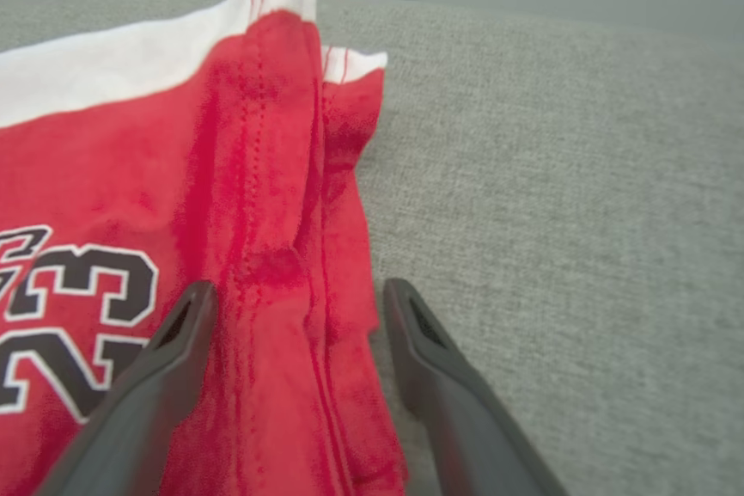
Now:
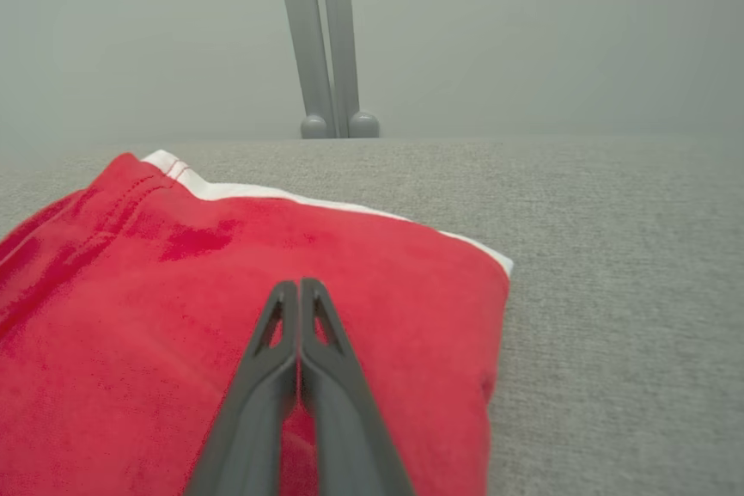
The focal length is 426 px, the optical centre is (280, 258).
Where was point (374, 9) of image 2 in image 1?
out of view
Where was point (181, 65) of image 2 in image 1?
out of view
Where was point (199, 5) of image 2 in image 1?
out of view
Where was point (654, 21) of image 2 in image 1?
out of view
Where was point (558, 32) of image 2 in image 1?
out of view
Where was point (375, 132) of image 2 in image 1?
out of view
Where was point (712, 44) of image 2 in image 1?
out of view
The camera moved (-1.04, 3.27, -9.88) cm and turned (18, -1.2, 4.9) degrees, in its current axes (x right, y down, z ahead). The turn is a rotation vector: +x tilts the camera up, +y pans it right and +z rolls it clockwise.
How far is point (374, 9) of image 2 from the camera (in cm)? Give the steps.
In image 1: out of view, so can't triangulate
Depth ≈ 48.1 cm
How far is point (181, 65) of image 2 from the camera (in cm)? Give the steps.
In image 1: out of view, so can't triangulate
Depth ≈ 60.2 cm
